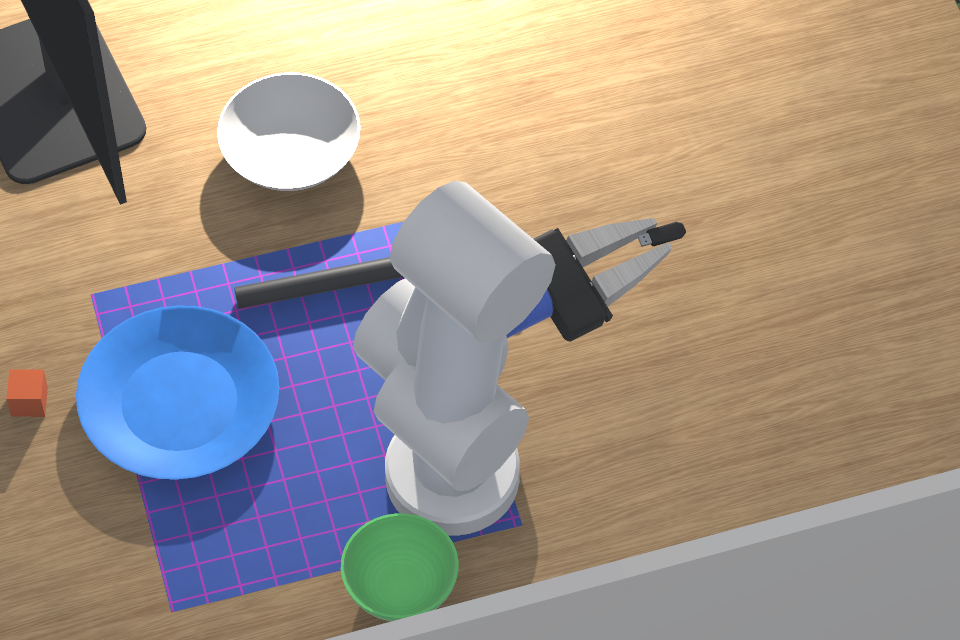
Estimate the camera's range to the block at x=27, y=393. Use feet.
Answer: 11.0 feet
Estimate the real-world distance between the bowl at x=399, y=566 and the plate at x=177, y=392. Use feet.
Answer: 1.1 feet
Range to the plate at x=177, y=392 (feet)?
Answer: 11.1 feet
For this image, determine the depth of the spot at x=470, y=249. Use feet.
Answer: 9.8 feet
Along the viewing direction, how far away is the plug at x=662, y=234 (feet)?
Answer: 11.0 feet
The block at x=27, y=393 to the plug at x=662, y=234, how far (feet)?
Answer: 2.3 feet
